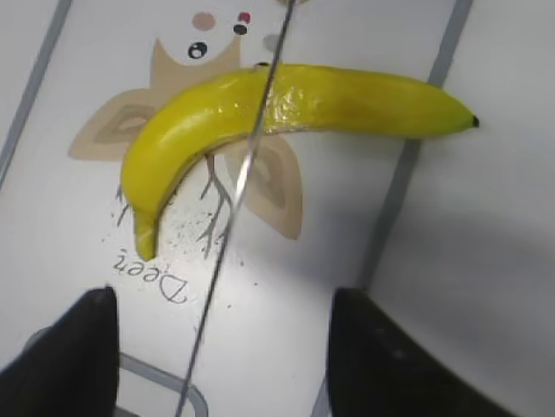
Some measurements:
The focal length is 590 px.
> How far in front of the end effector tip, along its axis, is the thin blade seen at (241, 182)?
20.3 centimeters
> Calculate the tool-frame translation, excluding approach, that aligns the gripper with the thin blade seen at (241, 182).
1.3 centimeters to the right, then 4.5 centimeters down
